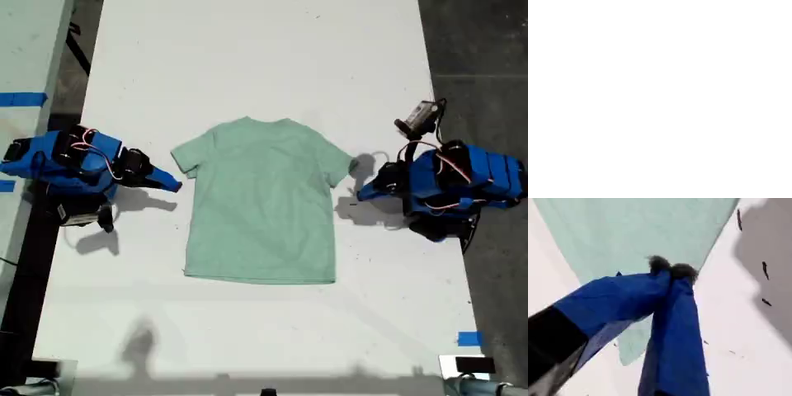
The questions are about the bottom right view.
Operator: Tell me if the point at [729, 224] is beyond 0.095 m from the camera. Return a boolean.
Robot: True
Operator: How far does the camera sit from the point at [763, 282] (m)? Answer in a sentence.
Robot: That's 0.209 m.
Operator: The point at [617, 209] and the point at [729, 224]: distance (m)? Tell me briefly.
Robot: ~0.095 m
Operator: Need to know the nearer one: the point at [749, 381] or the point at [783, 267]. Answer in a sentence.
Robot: It's the point at [783, 267].
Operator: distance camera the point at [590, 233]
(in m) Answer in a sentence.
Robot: I'd estimate 0.314 m.
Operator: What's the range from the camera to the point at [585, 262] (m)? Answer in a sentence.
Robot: The camera is 0.328 m from the point at [585, 262].
